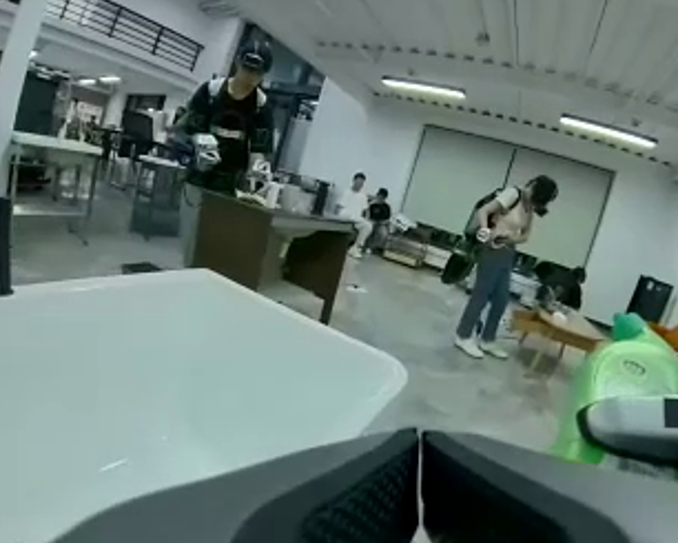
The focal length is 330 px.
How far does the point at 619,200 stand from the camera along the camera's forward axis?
12.336ft

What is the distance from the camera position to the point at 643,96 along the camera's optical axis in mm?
2444

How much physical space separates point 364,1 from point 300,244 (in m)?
2.817

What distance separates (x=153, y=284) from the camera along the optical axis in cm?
89.2

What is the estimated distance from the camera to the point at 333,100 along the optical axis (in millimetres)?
5105

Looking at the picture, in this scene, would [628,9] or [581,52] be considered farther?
[581,52]

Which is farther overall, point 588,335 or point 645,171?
point 645,171

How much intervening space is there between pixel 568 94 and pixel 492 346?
3.036 meters

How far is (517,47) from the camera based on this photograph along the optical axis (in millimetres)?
2799

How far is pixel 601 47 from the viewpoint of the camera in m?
2.111

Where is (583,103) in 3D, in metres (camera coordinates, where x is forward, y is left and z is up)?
(2.935, -2.734, 1.992)

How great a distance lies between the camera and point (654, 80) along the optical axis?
2101 millimetres

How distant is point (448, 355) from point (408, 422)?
972 mm

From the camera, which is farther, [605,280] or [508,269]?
[605,280]

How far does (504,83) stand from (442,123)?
142.9cm

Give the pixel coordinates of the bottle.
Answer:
[623, 364]

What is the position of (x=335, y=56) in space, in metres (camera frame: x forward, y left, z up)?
(4.366, 0.154, 3.076)

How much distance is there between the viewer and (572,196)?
415.2 cm
